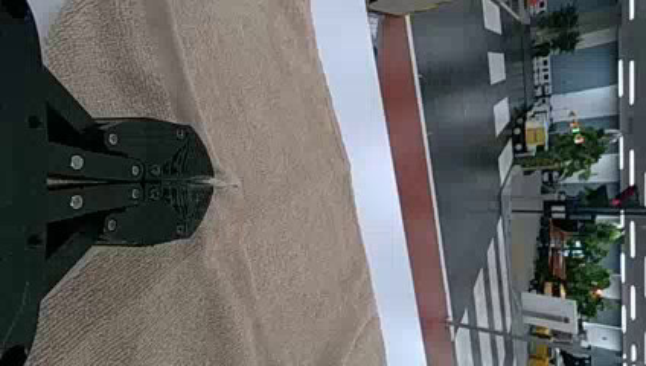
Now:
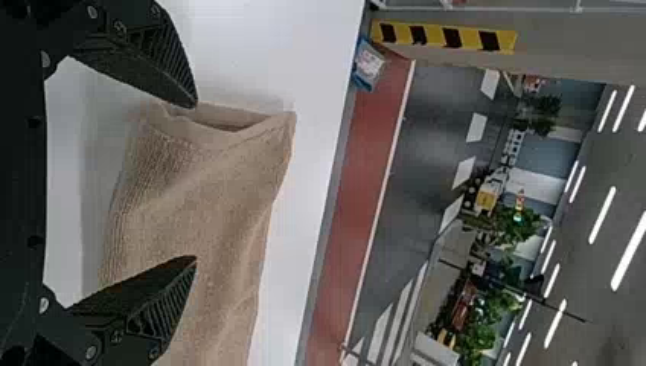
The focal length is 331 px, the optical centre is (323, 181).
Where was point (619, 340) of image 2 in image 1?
out of view
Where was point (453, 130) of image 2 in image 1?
[473, 78]
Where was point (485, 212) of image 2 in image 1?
[541, 148]
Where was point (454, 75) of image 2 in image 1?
[453, 20]
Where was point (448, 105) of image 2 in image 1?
[459, 52]
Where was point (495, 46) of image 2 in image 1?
out of view
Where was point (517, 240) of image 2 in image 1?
[588, 163]
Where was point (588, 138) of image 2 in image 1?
[622, 31]
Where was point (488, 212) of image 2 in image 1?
[544, 147]
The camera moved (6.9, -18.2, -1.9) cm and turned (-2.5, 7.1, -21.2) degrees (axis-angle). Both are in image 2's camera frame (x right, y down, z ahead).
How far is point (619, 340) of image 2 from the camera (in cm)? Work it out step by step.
In image 1: out of view, so can't triangulate
Estimated depth ≈ 426.4 cm
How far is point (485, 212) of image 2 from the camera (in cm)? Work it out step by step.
In image 1: (541, 148)
Lens distortion: small
Corrected for the turn = (541, 148) rotated by (2.5, -7.1, 21.2) degrees = (487, 205)
Parallax in y = 205 − 212 = -7 px, too small to triangulate
Estimated depth ≈ 818.7 cm
